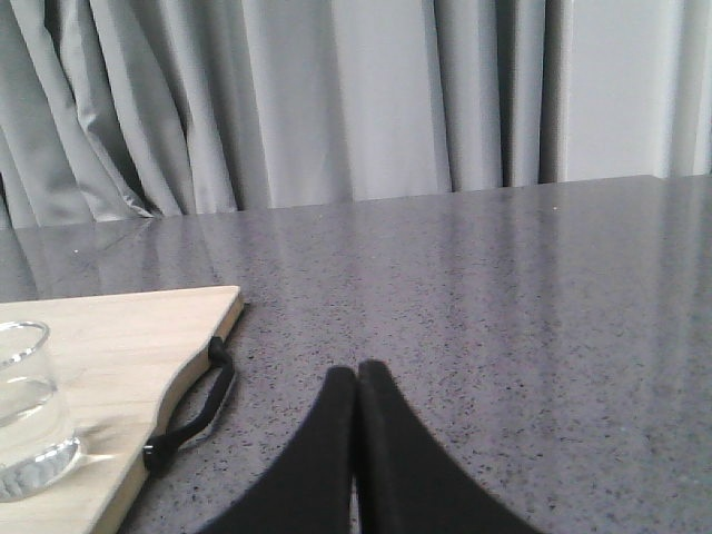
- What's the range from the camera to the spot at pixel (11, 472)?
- Roughly 8.7 inches.
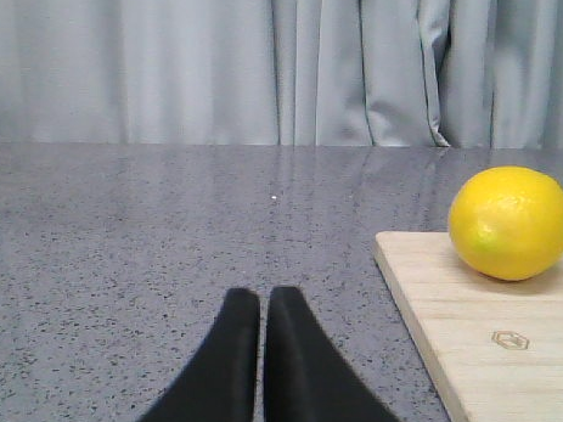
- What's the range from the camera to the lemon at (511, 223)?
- Roughly 13.2 inches.
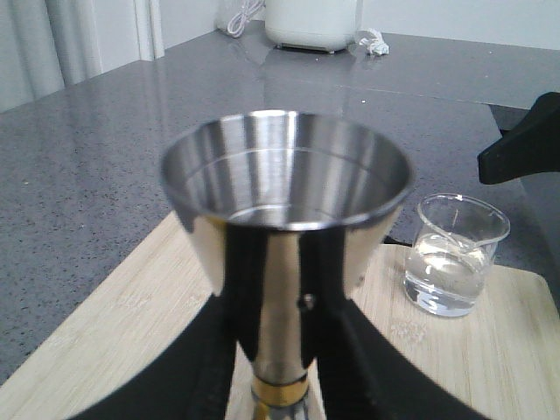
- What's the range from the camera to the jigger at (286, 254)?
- Roughly 2.6 inches.
